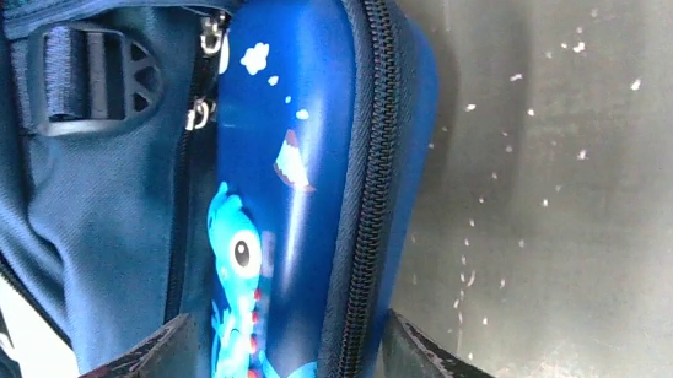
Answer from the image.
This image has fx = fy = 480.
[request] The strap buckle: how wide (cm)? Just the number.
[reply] 4.0
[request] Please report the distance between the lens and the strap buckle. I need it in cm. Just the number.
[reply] 14.2
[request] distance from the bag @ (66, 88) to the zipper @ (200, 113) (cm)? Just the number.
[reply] 4.2
